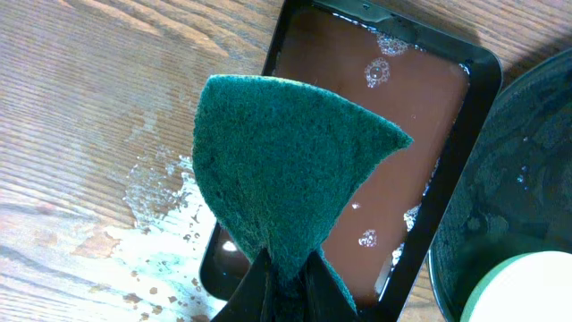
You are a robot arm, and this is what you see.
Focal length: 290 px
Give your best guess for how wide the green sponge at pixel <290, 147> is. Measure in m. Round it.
0.06

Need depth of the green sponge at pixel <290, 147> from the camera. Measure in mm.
87

